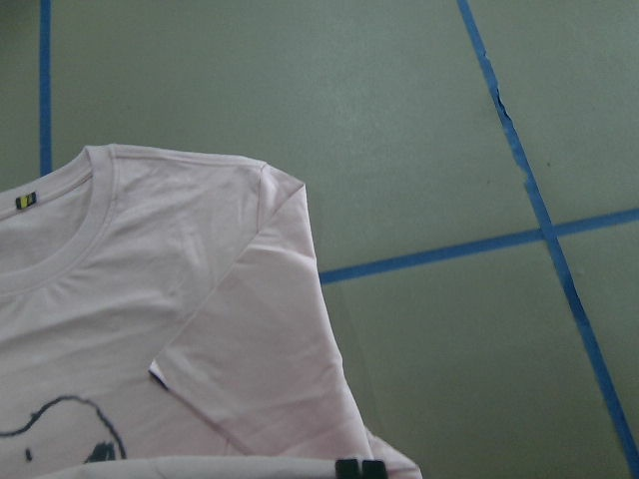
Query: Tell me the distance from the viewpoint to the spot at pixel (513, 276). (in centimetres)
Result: 36.1
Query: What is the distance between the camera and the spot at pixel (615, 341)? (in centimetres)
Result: 34.4
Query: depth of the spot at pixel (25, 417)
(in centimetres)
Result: 32.6
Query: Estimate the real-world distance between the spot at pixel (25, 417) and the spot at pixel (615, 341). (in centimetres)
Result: 43.3
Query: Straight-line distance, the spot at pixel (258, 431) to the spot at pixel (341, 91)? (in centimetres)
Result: 29.1
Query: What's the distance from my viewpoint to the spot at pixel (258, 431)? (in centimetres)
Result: 32.4
